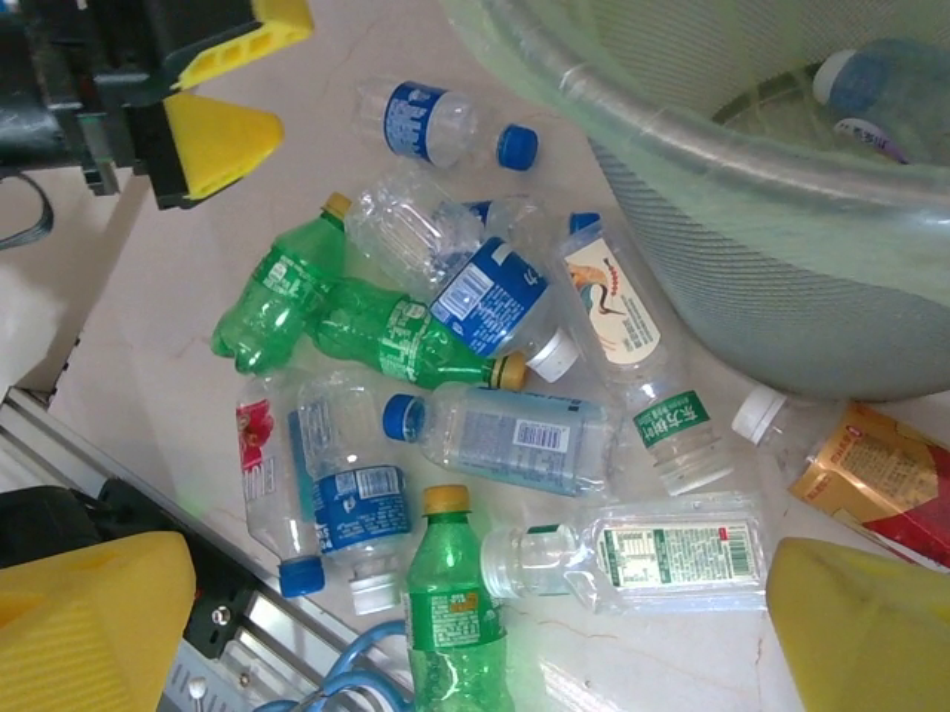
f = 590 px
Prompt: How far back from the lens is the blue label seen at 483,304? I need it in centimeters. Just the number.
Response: 33.4

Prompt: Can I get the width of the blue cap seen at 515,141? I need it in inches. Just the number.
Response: 1.1

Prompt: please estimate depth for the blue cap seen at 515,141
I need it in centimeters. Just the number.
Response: 41.2

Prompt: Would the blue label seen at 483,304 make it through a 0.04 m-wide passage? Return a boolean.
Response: false

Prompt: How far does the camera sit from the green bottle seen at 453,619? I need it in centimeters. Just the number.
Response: 32.9

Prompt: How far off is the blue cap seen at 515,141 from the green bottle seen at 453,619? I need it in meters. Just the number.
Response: 0.315

